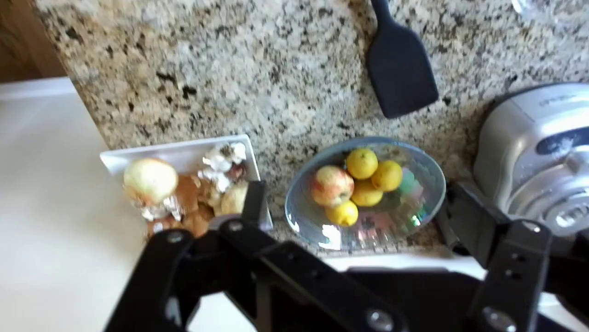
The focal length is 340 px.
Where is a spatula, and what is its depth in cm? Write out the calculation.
Position in the image: (397, 61)
Edges: (366, 65), (422, 45)
Span in the image = sqrt((422 - 366)^2 + (65 - 45)^2) = 59 px
Actual span: about 9.1 cm
Distance = focal length * actual span / span in the image = 340 * 9.1 / 59 = 52.4 cm
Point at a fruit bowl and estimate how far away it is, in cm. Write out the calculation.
Position in the image: (407, 206)
Edges: (286, 199), (445, 185)
Span in the image = sqrt((445 - 286)^2 + (199 - 185)^2) = 160 px
Actual span: about 30.2 cm
Distance = focal length * actual span / span in the image = 340 * 30.2 / 160 = 64.2 cm
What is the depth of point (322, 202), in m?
0.66
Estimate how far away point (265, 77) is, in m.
0.56
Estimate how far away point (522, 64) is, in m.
0.58
